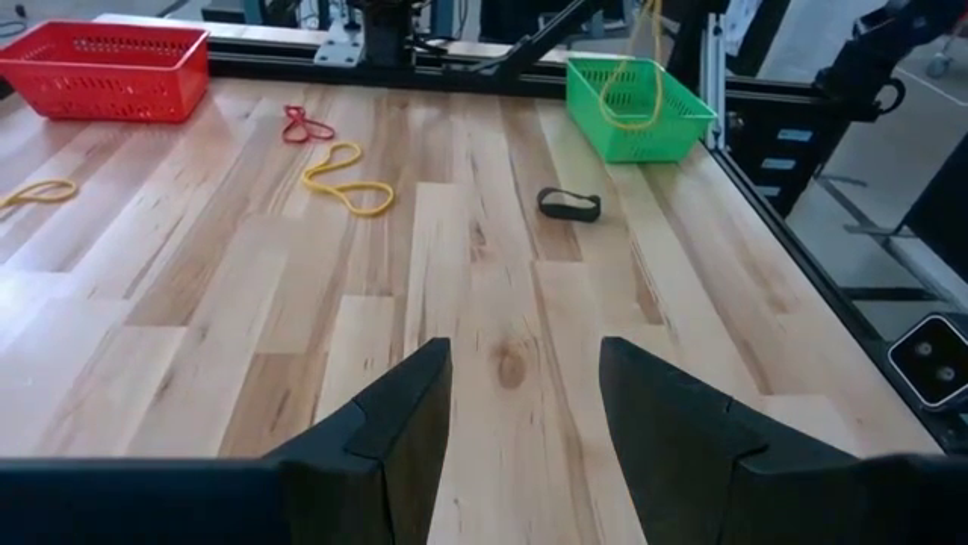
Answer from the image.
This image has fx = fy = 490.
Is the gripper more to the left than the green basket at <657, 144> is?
yep
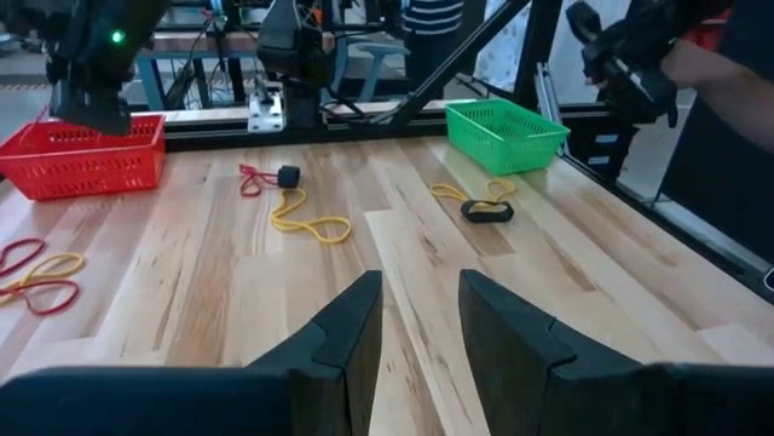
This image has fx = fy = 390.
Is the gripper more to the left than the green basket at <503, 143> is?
yep
